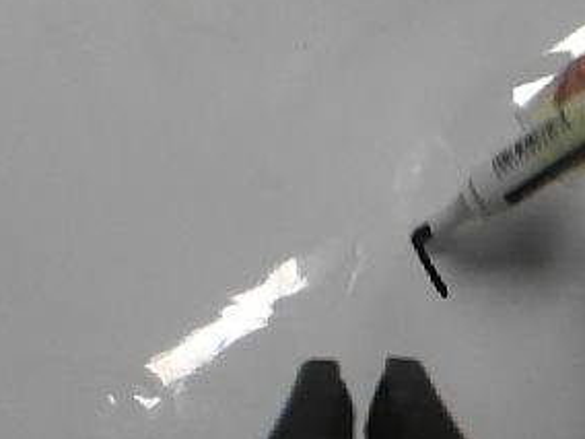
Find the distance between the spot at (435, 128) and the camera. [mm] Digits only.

285

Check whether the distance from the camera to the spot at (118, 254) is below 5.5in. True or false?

false

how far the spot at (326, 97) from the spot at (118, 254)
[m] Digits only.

0.071

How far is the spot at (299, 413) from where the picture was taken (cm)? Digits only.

10.1

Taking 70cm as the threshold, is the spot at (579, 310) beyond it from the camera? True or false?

false

